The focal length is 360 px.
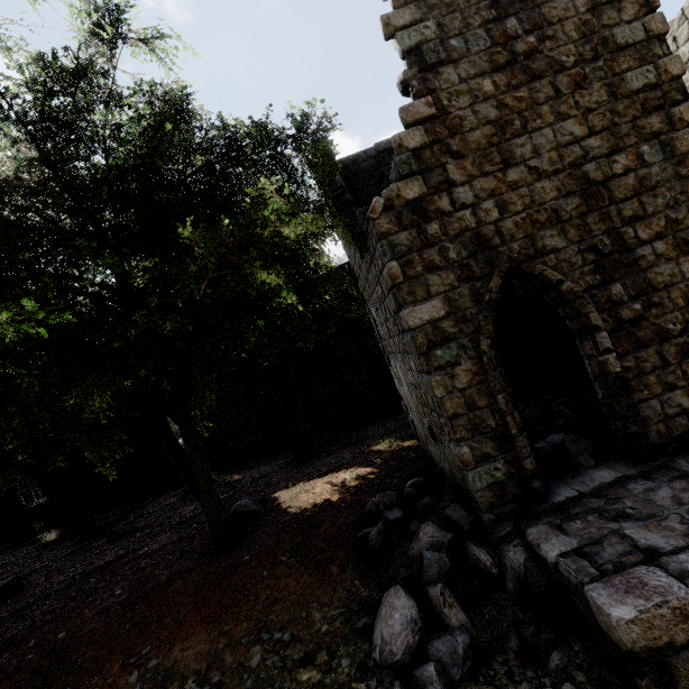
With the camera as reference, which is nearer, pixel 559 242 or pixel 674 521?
pixel 674 521

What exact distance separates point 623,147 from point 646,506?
587cm

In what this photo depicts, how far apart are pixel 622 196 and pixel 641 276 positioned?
4.64 ft

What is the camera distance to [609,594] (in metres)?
4.01

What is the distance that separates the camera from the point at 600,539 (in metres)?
4.91

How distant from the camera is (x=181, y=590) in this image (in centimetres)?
749

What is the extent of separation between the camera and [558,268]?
6.19m

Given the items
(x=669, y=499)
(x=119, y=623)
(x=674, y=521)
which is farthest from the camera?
(x=119, y=623)

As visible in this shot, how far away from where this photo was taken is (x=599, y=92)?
629 cm

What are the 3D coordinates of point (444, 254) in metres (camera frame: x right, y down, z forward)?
(1.74, -1.56, 6.21)

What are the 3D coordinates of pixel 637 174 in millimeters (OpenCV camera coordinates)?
(5072, -2938, 6241)

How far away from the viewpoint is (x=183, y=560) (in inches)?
347

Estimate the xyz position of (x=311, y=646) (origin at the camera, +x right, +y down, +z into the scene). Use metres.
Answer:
(-0.51, 4.70, 5.57)

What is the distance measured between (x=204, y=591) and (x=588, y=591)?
6762 millimetres

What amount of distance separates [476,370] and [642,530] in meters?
2.97

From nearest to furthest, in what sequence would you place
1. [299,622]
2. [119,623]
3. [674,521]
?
1. [674,521]
2. [299,622]
3. [119,623]

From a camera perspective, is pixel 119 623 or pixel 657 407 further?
pixel 119 623

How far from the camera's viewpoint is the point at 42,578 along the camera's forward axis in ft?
35.7

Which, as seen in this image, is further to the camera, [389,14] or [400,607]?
[389,14]

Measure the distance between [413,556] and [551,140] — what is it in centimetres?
763

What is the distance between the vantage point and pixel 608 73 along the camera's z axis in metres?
6.30

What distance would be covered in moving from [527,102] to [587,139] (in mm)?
1214

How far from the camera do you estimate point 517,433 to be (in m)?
6.08
